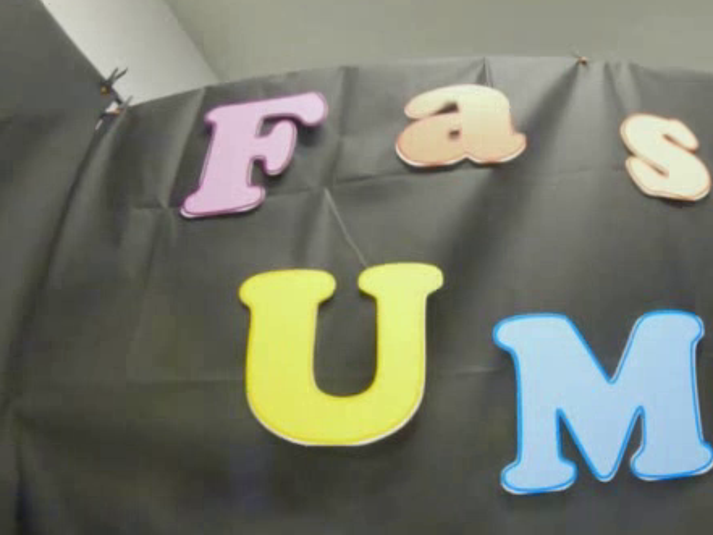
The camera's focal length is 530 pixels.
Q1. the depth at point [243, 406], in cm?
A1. 82.5

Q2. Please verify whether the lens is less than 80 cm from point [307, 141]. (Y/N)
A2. N

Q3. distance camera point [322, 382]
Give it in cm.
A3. 83.7

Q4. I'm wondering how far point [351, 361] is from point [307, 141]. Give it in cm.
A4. 60.2

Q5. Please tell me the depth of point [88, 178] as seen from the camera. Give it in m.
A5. 1.155

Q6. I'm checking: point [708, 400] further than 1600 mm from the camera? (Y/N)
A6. N

